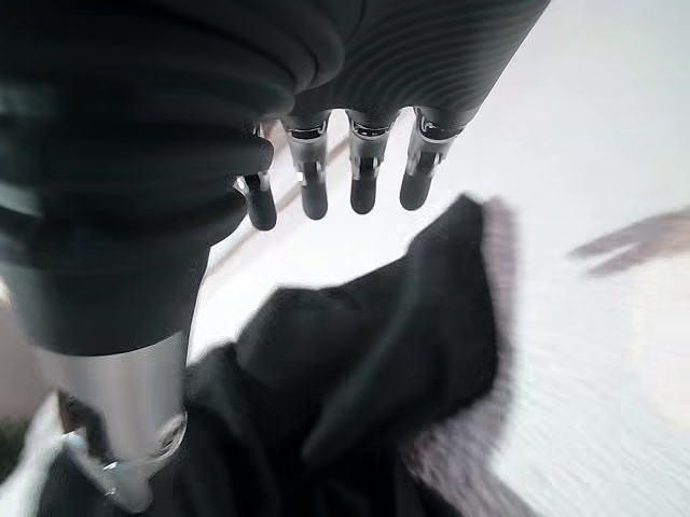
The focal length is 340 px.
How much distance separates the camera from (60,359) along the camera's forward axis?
0.06m

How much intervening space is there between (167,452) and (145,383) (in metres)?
0.03

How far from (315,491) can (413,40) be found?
17.5 centimetres

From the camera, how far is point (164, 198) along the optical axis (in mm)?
53

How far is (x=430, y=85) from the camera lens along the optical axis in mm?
83

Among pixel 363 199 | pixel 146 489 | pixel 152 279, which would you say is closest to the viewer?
pixel 152 279

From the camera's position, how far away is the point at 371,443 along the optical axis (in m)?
0.17

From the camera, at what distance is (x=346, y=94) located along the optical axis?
0.09m

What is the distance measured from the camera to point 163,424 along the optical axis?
0.259 ft

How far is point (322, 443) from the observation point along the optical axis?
0.17 meters

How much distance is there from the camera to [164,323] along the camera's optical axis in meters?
0.07

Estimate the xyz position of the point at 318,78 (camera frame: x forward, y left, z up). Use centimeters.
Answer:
(6.6, 0.2, 3.8)

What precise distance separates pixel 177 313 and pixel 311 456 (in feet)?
0.42

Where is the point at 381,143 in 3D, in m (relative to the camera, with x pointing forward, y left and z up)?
(0.140, -0.022, 0.054)

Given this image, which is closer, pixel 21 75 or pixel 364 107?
pixel 21 75

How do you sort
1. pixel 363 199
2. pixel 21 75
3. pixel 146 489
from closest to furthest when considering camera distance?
1. pixel 21 75
2. pixel 146 489
3. pixel 363 199

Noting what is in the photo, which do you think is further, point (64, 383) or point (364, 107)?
point (364, 107)

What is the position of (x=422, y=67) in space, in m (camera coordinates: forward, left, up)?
(0.077, -0.021, 0.047)

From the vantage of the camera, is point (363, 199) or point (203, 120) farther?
point (363, 199)

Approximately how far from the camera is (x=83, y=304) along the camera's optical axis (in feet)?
0.18

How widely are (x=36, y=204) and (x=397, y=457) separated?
175mm
